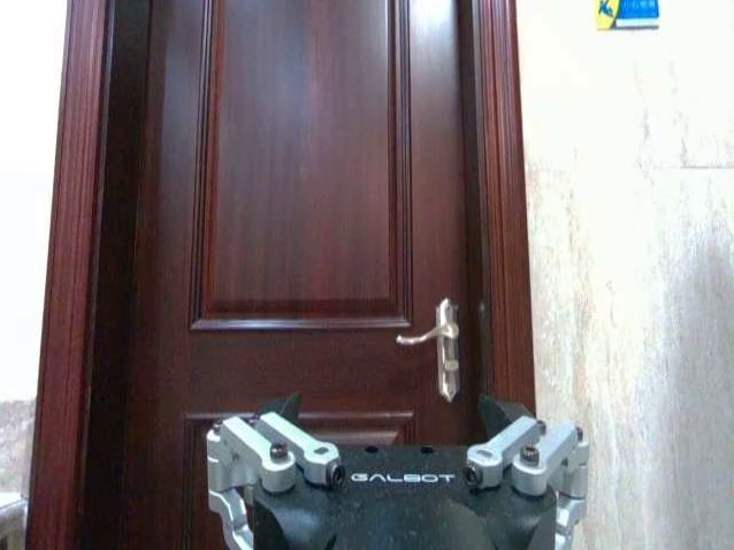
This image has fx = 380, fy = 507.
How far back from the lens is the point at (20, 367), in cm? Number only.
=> 60.9
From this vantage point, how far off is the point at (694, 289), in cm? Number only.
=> 61.5
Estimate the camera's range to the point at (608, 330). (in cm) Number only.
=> 61.2
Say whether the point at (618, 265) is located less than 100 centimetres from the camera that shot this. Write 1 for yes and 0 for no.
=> 1
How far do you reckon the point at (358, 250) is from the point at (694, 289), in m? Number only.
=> 0.577
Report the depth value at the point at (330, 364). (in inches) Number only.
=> 27.4
